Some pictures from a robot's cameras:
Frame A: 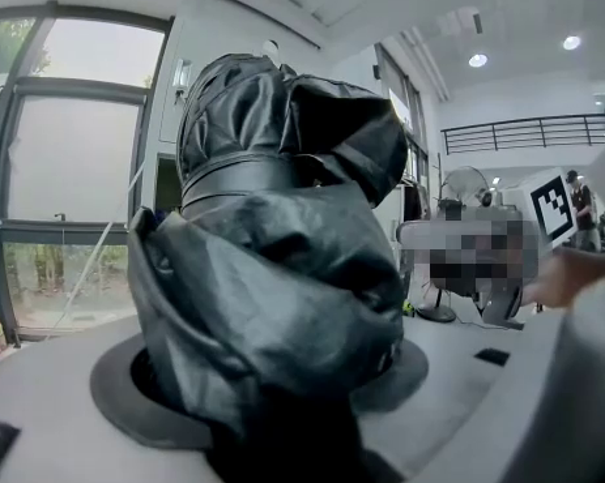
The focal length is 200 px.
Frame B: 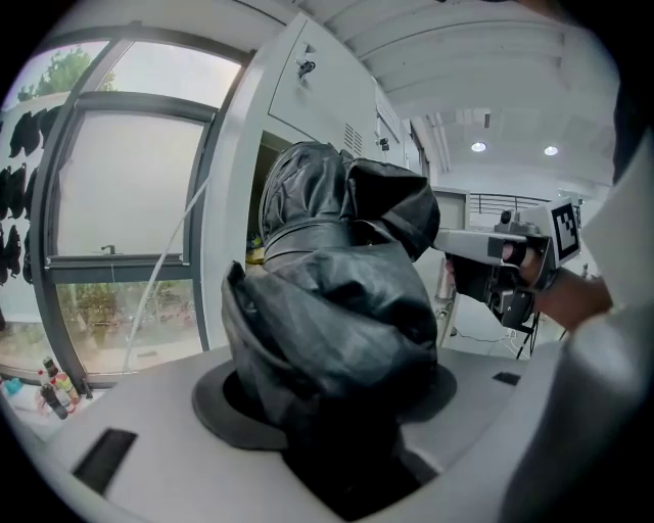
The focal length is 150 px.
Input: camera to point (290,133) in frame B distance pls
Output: about 0.207 m
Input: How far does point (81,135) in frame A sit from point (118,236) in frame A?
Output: about 0.648 m
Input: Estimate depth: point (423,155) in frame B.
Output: about 4.173 m
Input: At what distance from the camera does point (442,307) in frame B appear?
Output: about 0.289 m
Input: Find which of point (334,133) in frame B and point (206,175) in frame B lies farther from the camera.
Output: point (206,175) in frame B
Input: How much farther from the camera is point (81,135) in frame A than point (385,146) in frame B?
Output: 0.182 m
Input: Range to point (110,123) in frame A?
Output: about 0.660 m
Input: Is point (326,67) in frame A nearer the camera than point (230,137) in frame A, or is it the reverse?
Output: point (230,137) in frame A
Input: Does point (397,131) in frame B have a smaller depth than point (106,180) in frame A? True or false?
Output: true
